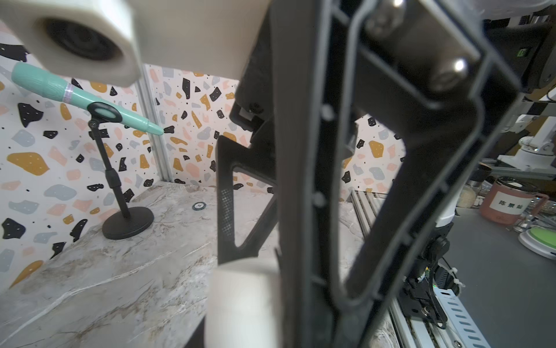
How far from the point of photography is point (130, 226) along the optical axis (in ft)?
1.654

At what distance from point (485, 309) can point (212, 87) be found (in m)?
0.836

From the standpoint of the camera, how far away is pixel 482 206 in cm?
59.9

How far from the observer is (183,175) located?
0.800 meters

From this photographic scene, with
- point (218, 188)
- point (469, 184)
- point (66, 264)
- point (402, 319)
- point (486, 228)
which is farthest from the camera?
point (469, 184)

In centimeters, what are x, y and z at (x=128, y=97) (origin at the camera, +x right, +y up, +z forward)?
(-45.4, 25.3, 60.5)

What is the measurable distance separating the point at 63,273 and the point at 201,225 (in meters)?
0.279

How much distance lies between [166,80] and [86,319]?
0.620m

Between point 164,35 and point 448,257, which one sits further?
point 448,257

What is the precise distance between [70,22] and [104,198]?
671mm

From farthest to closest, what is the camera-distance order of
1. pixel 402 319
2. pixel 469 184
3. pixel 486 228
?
pixel 469 184 → pixel 486 228 → pixel 402 319

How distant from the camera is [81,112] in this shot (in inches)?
19.16

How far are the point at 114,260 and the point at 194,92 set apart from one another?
0.501 meters

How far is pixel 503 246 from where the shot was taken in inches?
19.57

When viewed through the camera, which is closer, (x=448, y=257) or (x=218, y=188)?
(x=218, y=188)

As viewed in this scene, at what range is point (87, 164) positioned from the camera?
0.512m

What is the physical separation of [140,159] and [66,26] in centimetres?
73.4

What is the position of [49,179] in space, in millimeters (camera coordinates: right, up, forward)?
(-507, 11, 436)

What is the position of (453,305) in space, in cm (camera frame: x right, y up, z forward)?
(34.1, -21.4, 36.6)

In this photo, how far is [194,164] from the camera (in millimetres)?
772

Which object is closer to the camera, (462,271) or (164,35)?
(164,35)

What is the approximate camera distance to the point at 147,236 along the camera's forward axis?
0.495 metres

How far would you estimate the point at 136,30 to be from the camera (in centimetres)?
6.9
